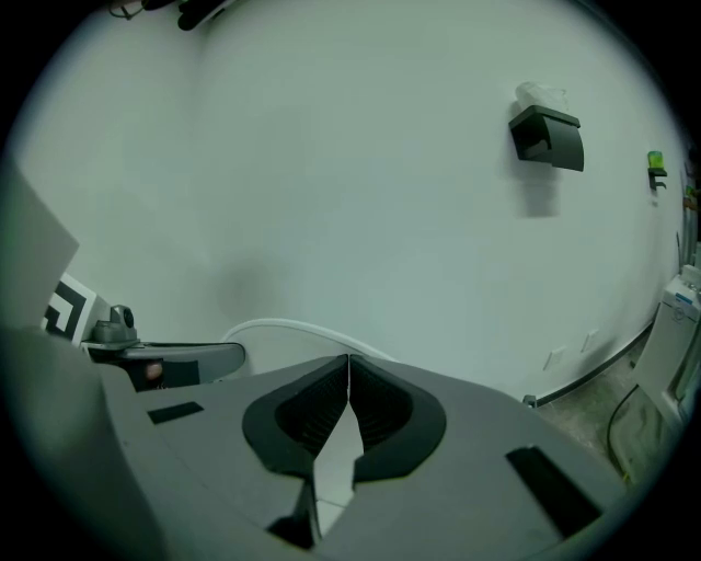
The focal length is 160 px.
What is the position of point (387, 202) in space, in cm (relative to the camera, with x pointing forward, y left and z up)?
(34.0, -7.9, 16.4)

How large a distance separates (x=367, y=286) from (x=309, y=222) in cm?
20.1

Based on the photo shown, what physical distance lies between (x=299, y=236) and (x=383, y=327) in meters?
0.30

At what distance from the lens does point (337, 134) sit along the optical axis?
1.075ft

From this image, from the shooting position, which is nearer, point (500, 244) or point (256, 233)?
point (500, 244)

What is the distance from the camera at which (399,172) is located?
1.069 ft

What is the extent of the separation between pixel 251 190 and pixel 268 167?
0.262 feet

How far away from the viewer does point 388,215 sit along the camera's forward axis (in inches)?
13.54

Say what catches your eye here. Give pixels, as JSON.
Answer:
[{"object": "dark holder", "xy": [546, 136]}]

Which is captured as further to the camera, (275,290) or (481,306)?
(275,290)

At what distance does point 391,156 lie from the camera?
1.052 ft

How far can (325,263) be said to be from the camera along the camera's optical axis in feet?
1.25

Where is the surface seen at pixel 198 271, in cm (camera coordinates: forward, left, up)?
(47.8, 55.4, 2.1)

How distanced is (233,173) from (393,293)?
1.882 feet

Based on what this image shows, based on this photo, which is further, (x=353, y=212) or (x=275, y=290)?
(x=275, y=290)

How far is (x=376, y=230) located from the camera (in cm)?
35.2

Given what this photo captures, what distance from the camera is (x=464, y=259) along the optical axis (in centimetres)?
32.5

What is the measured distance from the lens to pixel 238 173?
1.286ft
